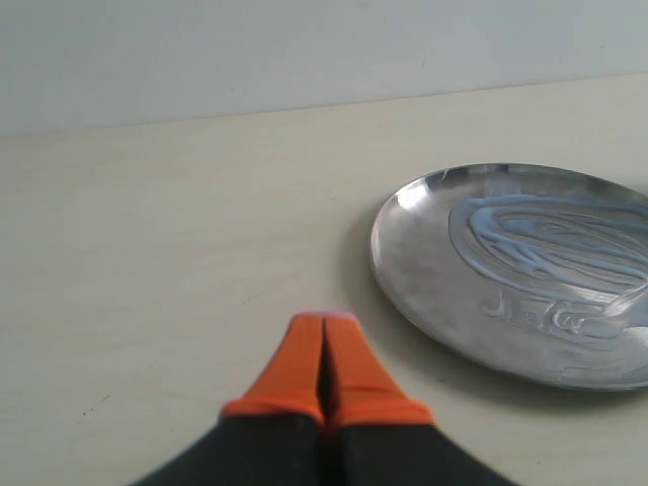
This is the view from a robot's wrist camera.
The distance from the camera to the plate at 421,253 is 40 cm.
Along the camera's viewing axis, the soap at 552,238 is 41 cm out.
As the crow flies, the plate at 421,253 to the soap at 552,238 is 11 cm.
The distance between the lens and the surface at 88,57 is 58 cm.
